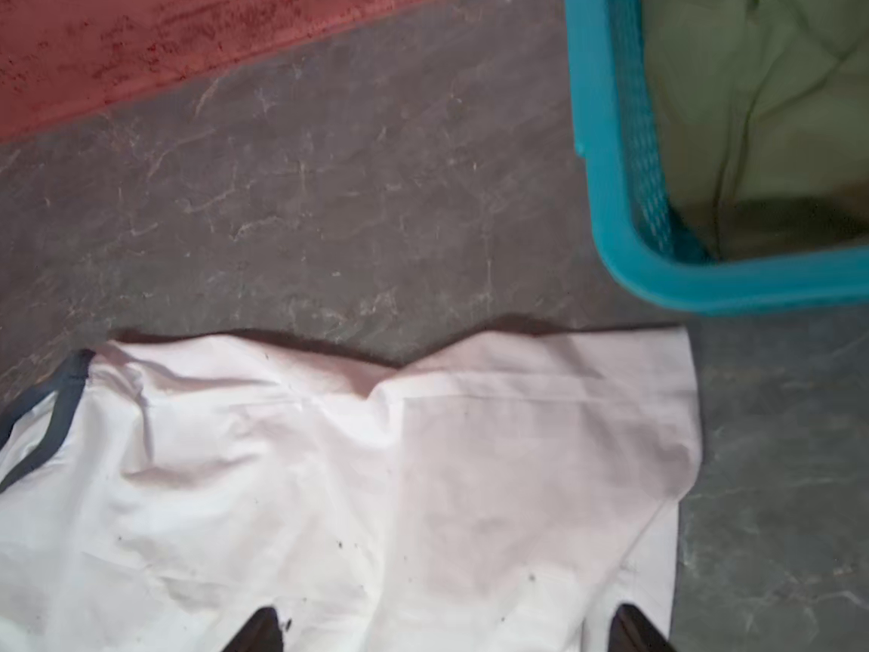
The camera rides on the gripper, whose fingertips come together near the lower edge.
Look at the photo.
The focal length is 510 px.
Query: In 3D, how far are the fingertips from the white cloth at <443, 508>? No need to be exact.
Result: It measures 171 mm.
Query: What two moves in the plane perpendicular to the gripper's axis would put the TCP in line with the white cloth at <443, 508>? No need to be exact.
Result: You'd move 6 mm right and 100 mm down.
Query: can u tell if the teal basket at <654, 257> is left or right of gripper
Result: The teal basket at <654, 257>? right.
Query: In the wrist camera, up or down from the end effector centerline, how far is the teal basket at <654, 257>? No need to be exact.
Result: Move 39 mm up.
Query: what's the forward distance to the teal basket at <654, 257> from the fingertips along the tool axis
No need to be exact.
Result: About 95 mm.
